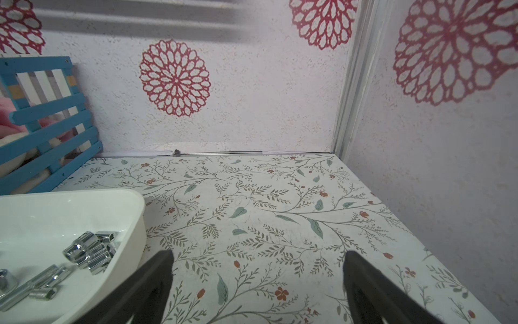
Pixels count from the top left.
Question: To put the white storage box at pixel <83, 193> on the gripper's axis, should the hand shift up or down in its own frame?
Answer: down

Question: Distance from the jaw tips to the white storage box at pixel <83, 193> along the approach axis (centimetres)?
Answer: 14.0

